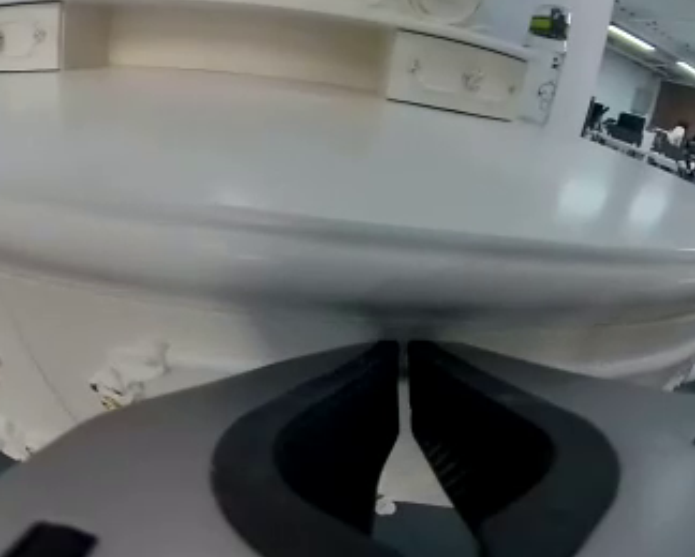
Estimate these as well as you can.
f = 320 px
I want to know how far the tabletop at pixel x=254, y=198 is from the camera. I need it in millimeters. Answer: 89 mm
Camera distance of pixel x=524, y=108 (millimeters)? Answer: 369 mm
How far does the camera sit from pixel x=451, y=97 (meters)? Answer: 0.297 m
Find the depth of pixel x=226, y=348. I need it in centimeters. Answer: 11.7 cm
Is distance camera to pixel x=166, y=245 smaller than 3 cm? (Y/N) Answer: N
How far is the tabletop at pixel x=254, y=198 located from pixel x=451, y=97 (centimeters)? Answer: 30.3 cm
